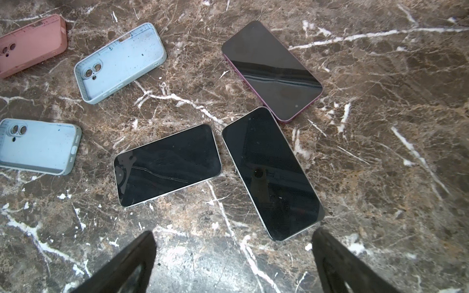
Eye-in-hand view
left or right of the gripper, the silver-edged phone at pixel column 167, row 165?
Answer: left
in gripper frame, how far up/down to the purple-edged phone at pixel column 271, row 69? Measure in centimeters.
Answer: up: 7.3 cm
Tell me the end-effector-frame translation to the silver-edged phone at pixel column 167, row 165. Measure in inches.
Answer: left: 3.5 in, down: 1.4 in, forward: 5.0 in
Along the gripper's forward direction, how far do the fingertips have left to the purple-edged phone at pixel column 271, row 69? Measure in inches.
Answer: around 7.1 in
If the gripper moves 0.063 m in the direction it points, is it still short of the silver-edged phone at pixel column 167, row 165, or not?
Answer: yes
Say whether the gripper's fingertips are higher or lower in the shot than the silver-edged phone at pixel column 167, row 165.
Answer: lower
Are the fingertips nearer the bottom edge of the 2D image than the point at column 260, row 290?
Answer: no
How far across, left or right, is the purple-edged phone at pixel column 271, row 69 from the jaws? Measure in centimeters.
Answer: right: 5.3 cm
